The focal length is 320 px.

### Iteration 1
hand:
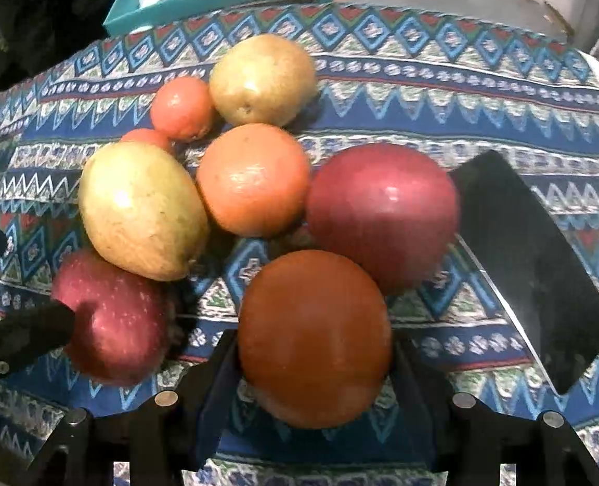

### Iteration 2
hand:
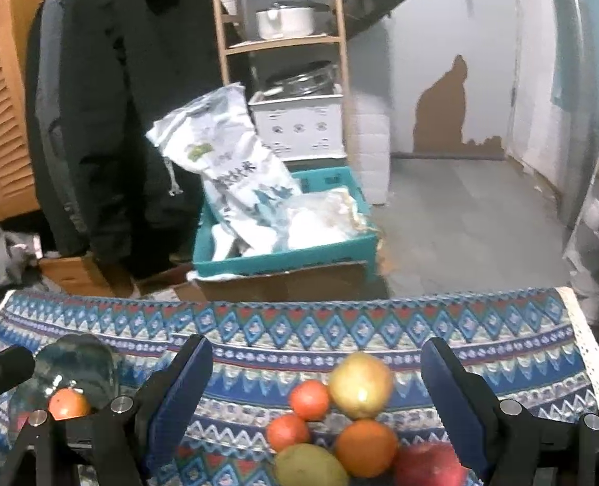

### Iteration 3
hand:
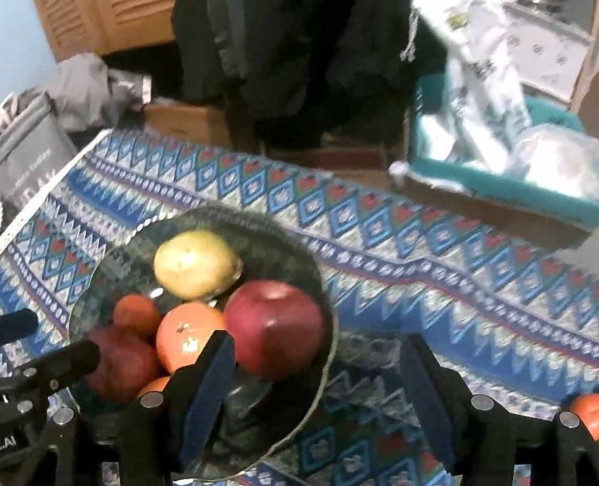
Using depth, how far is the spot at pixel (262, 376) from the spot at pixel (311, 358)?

Just about 37 millimetres.

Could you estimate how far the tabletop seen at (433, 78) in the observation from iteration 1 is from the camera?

Looks like 218 millimetres.

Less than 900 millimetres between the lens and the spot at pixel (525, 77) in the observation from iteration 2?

no

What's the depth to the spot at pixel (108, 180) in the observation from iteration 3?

The spot at pixel (108, 180) in the observation from iteration 3 sits about 416 millimetres away.

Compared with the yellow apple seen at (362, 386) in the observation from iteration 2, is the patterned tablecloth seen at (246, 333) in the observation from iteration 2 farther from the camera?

yes

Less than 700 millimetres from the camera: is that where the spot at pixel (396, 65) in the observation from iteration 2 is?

no

